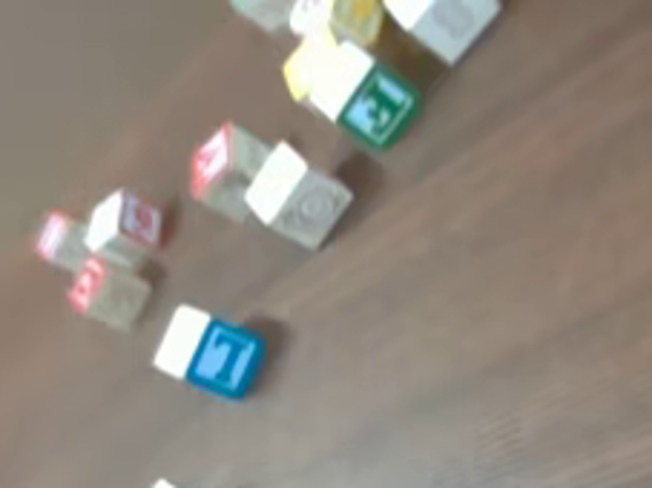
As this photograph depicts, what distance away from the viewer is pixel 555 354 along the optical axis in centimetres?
28.5

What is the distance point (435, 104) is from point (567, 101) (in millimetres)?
72

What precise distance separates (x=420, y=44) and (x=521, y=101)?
82mm

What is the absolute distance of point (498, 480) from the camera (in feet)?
0.92

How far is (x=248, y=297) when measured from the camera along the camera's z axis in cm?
43.9

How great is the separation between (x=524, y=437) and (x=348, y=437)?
0.268ft

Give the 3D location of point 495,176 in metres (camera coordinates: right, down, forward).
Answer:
(0.062, -0.024, 0.342)

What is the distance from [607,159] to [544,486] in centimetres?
10.8

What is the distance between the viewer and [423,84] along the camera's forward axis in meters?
0.40

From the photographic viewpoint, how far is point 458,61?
15.33 inches

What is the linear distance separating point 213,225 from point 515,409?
0.805ft

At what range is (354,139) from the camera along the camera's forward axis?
0.42m

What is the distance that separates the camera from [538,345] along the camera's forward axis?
292 mm

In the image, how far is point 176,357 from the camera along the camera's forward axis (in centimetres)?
40.1

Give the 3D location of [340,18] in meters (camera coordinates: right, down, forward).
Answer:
(0.007, -0.099, 0.425)

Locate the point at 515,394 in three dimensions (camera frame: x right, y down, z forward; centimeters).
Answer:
(6.0, 4.8, 29.0)

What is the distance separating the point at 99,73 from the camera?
2.048 ft
